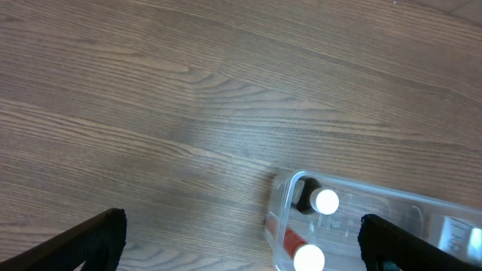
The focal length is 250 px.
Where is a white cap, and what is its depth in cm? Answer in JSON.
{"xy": [324, 196], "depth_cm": 29.4}
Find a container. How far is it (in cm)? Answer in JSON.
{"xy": [442, 222], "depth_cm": 41.2}
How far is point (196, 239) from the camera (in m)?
0.377
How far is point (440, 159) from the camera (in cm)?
46.2
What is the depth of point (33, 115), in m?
0.352
